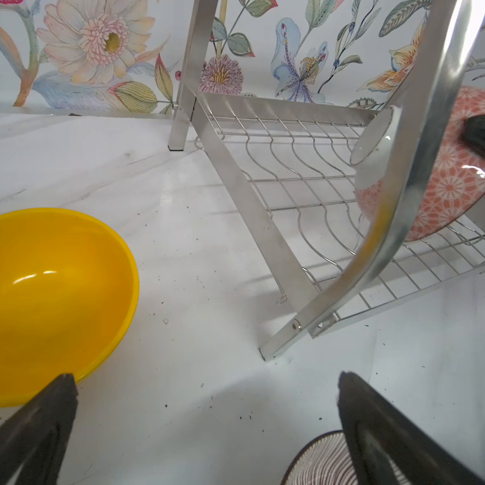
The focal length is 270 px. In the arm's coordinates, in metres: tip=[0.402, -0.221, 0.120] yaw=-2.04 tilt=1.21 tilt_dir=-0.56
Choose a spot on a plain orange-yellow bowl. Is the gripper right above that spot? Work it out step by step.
Plain orange-yellow bowl: at (19, 307)
Going straight down, the gripper lands at: (160, 443)
Gap right in the picture ≈ -0.105 m
Gap up in the picture ≈ 0.066 m
Picture right, in the arm's axes = (cos(yaw), sin(yaw)) = (cos(-2.04), sin(-2.04)) = (-0.452, -0.892)
Picture up, in the arm's axes = (-sin(yaw), cos(yaw)) = (0.892, -0.452)
Move = gap right × picture right + gap up × picture up = -0.105 × (-0.452, -0.892) + 0.066 × (0.892, -0.452) = (0.106, 0.064) m
Goal = tip + move = (0.402, -0.221) + (0.106, 0.064) = (0.508, -0.157) m
Length of the move = √(0.106² + 0.064²) = 0.124 m
Lined up (within 0.02 m)? 0.124 ≥ 0.02, so no
